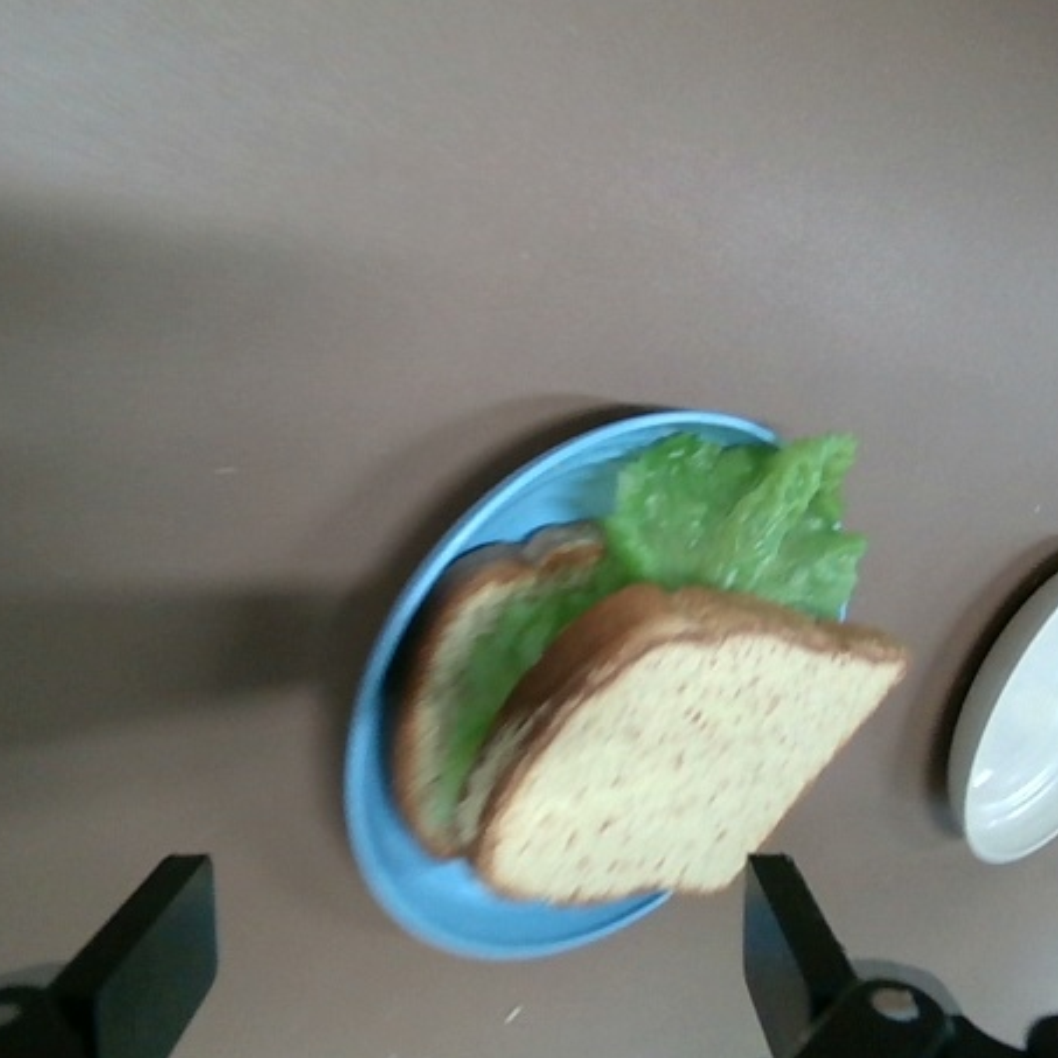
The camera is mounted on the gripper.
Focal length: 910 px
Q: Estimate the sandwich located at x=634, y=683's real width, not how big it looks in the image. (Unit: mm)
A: about 154 mm
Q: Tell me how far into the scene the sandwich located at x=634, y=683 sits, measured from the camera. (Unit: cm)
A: about 24.4 cm
